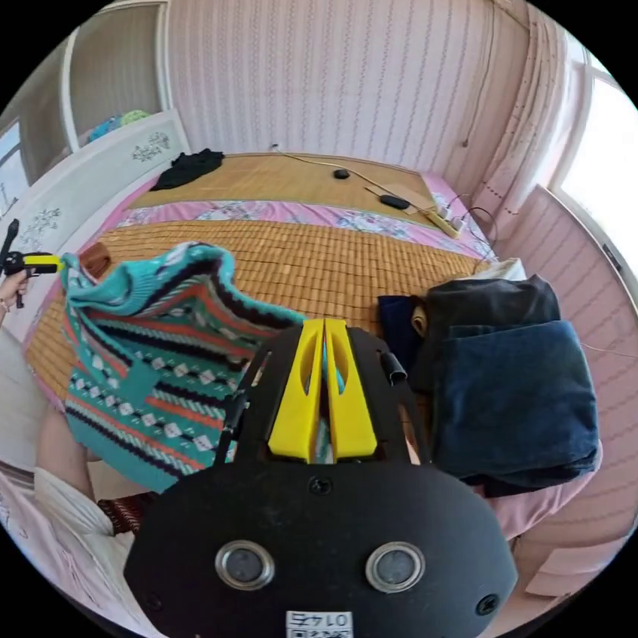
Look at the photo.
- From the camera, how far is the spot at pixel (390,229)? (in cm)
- 77.8 centimetres
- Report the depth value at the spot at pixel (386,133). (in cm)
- 118.5 centimetres
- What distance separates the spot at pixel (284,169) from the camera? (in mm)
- 1105 millimetres
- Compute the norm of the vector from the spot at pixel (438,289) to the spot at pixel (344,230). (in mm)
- 437 millimetres
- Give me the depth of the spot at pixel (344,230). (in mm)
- 743 millimetres
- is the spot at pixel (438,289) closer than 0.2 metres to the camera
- no
